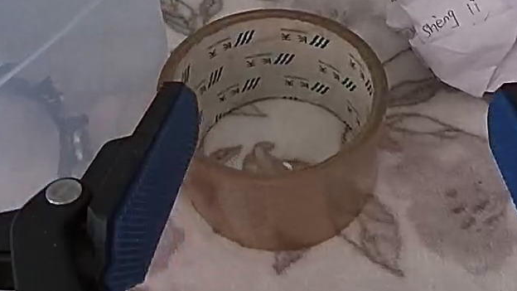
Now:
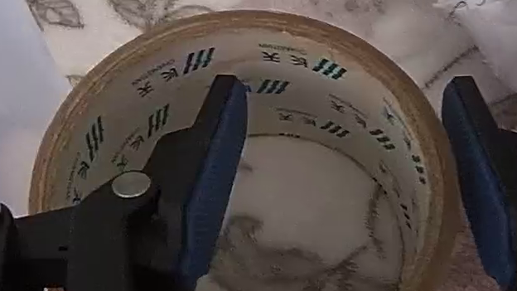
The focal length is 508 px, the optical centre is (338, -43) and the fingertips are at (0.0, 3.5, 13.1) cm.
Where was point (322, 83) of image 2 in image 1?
[315, 52]
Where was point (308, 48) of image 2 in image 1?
[309, 28]
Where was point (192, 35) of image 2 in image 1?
[241, 21]
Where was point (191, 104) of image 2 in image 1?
[236, 68]
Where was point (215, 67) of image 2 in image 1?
[253, 43]
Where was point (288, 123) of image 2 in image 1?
[290, 87]
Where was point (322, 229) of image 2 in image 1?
[311, 148]
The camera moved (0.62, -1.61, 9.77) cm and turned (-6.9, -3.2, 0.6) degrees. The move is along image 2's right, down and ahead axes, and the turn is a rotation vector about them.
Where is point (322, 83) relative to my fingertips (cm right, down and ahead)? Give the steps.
Same point in image 1: (315, 52)
Lens distortion: small
Corrected for the turn = (315, 52) rotated by (6.9, 3.2, -0.6) degrees = (344, -10)
Disparity in y = -10 - 83 = -93 px
Pixels from centre = -10 - (-43) = 33 px
Depth = (focal length * move down - pixels from centre * move ahead) / disparity = (508 * (-1.61) - 33 * 9.77) / (-93) = (-817.88 - 322.41) / (-93) = -1140.29 / (-93) = 12.3 cm
Right of the camera = (x - centre x) * depth / focal length = (322 - 338) * 12.3 / 508 = -0.4 cm
Down from the camera = (y - centre y) * depth / focal length = (83 - (-43)) * 12.3 / 508 = 3.1 cm
From the fingertips = (right, down, depth) - fingertips = (-0.4, 3.1, 12.3) - (0.0, 3.5, 13.1) = (-0.4, -0.4, -0.8) cm
Between the fingers? yes
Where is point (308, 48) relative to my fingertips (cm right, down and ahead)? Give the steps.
Same point in image 1: (309, 28)
Lens distortion: small
Corrected for the turn = (309, 28) rotated by (6.9, 3.2, -0.6) degrees = (338, -34)
Disparity in y = -34 - 48 = -82 px
Pixels from centre = -34 - (-43) = 9 px
Depth = (focal length * move down - pixels from centre * move ahead) / disparity = (508 * (-1.61) - 9 * 9.77) / (-82) = (-817.88 - 87.93) / (-82) = -905.81 / (-82) = 11.0 cm
Right of the camera = (x - centre x) * depth / focal length = (308 - 338) * 11.0 / 508 = -0.6 cm
Down from the camera = (y - centre y) * depth / focal length = (48 - (-43)) * 11.0 / 508 = 2.0 cm
From the fingertips = (right, down, depth) - fingertips = (-0.6, 2.0, 11.0) - (0.0, 3.5, 13.1) = (-0.6, -1.5, -2.1) cm
Between the fingers? no
